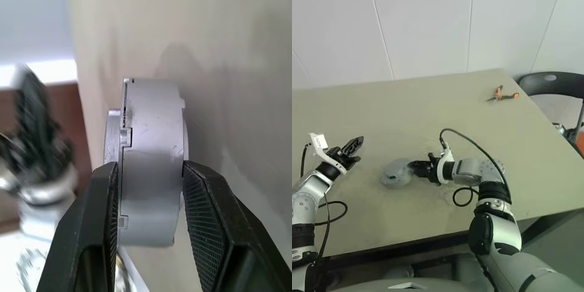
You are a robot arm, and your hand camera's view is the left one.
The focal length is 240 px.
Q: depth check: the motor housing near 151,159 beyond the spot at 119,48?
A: No.
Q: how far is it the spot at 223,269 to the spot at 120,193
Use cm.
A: About 4.7 cm.
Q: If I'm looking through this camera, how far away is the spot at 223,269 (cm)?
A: About 6.4 cm.
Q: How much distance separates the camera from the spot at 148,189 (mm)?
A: About 97 mm.
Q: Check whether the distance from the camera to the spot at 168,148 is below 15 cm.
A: Yes.
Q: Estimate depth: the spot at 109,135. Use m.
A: About 0.106 m.
